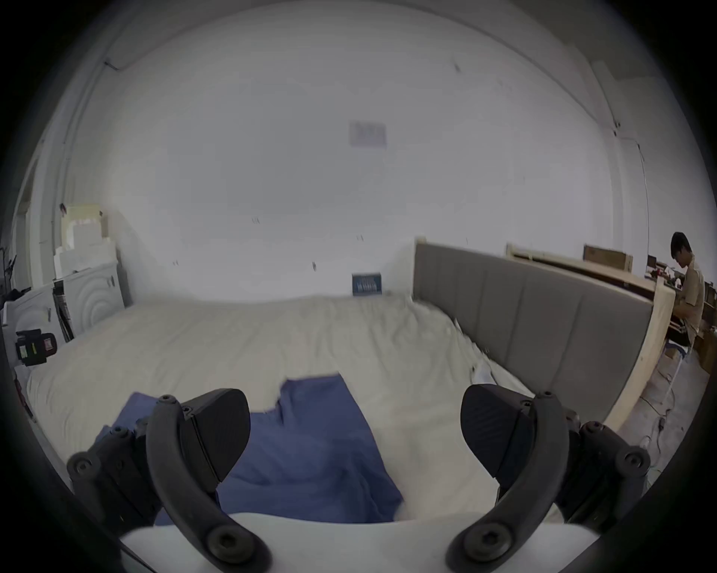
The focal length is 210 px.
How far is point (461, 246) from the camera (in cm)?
131.9
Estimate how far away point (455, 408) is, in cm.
39.6
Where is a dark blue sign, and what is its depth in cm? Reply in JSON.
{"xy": [364, 285], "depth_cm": 129.1}
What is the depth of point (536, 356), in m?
0.359
